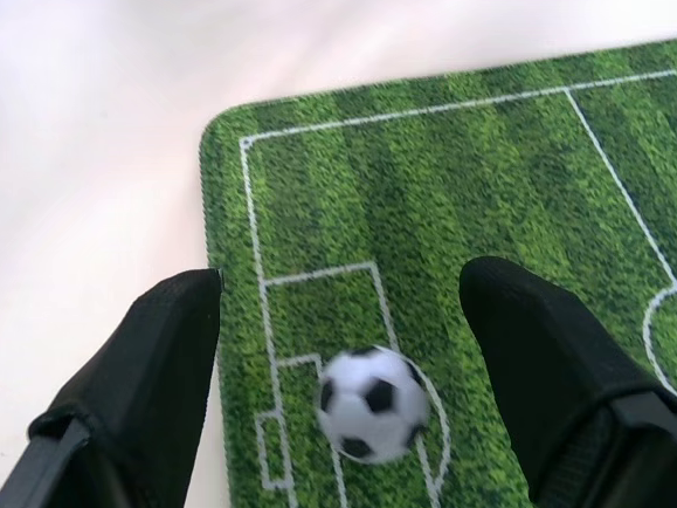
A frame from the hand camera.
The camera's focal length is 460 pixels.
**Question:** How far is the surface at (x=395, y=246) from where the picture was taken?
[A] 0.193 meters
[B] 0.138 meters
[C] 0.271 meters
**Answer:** [B]

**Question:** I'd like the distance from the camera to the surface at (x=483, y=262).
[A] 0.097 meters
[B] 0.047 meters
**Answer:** [A]

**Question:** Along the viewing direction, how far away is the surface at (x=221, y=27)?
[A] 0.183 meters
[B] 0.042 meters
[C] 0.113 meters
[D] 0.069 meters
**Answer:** [A]

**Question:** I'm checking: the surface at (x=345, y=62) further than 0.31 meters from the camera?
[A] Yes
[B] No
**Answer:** [B]

